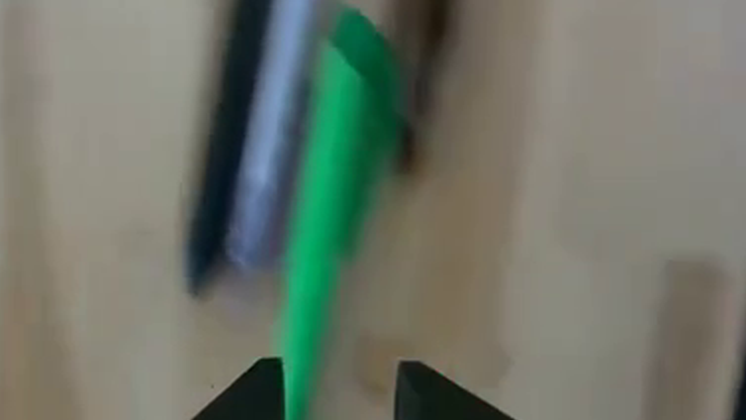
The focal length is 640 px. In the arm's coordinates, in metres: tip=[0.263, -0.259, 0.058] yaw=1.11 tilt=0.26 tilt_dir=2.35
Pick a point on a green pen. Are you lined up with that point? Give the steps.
Green pen: at (333, 230)
Going straight down, the gripper lands at: (309, 336)
Gap right in the image: about 0.005 m
Gap up in the image: about 0.025 m
Image right, in the arm's axes = (cos(yaw), sin(yaw)) = (cos(1.11), sin(1.11)) = (0.445, 0.896)
Image up, in the arm's axes = (-sin(yaw), cos(yaw)) = (-0.896, 0.445)
Move = gap right * image right + gap up * image up = 0.005 * (0.445, 0.896) + 0.025 * (-0.896, 0.445) = (-0.020, 0.016) m
Target = tip + move = (0.263, -0.259) + (-0.020, 0.016) = (0.243, -0.243) m
Length of the move = sqrt((-0.020)^2 + 0.016^2) = 0.026 m
Lined up (within 0.02 m)? 0.026 >= 0.02, so no
